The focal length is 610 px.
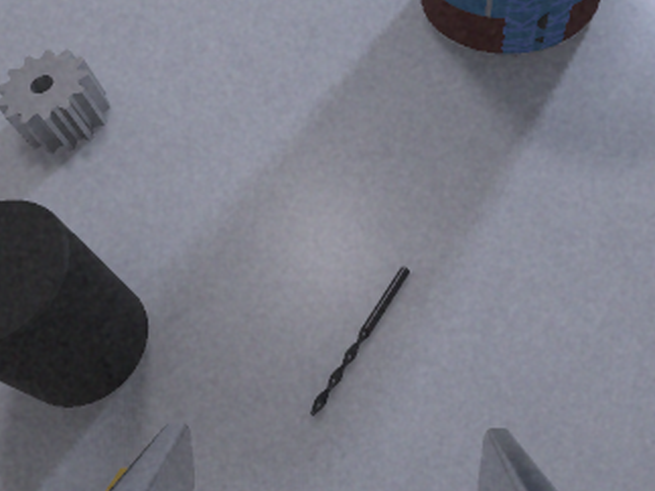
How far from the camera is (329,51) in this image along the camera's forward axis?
267 mm

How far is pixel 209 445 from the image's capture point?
0.191 metres

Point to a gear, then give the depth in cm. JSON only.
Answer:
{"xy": [55, 108], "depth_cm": 24.6}

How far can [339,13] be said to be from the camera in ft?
0.910

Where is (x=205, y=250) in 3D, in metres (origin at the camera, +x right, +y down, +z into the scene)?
(-0.045, 0.002, 0.227)

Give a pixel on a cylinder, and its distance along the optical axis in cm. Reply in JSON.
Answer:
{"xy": [25, 305], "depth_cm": 16.0}

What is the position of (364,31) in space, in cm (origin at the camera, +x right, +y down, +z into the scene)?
(1.6, -9.3, 27.0)

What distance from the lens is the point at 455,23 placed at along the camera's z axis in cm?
24.4

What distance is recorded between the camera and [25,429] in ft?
0.666

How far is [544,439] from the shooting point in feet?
0.584

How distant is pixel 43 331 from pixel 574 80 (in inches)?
8.19

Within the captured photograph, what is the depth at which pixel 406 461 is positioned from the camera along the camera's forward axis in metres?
0.181

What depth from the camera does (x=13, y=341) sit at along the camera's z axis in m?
0.158
